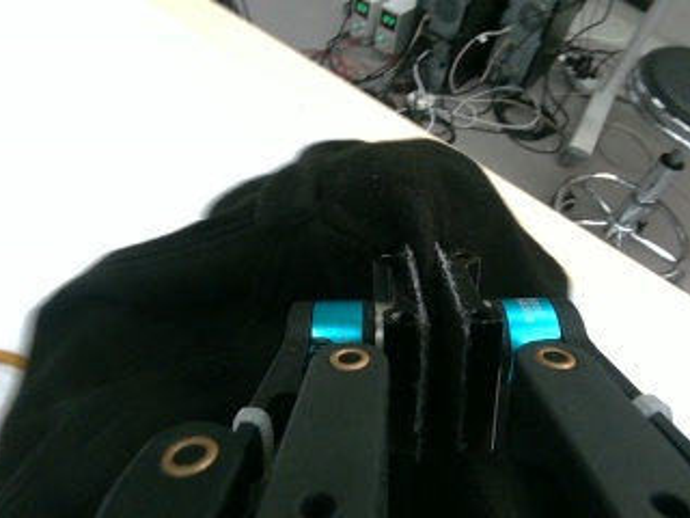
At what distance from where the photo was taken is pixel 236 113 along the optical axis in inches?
13.19

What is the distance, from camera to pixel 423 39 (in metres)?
1.44

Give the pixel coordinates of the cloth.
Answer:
[184, 314]

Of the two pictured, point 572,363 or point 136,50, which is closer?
point 572,363

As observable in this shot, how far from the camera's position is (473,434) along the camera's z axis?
0.08 meters

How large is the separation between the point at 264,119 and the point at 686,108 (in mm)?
728

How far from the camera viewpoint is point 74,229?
26.1cm

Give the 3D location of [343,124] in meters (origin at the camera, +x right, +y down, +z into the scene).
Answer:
(0.000, -0.099, 0.346)

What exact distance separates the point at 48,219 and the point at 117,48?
172 mm

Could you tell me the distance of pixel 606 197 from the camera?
123.3cm

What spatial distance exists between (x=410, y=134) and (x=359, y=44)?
143.9 cm

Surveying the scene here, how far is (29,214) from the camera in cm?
26.3

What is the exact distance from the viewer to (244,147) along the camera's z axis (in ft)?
1.03

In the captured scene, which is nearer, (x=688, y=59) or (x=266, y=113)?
(x=266, y=113)

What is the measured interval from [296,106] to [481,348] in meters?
0.31

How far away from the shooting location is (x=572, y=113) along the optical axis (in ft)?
5.01

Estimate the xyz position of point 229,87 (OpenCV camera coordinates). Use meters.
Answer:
(-0.085, -0.127, 0.352)

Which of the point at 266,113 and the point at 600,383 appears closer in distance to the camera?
the point at 600,383
